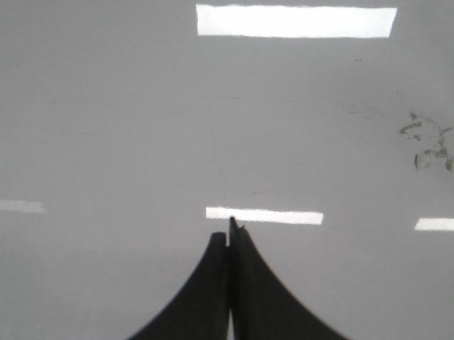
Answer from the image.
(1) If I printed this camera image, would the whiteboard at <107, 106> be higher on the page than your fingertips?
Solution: yes
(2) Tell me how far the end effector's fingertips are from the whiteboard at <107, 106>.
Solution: roughly 29.2 centimeters
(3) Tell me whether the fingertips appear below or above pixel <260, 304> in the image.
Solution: above
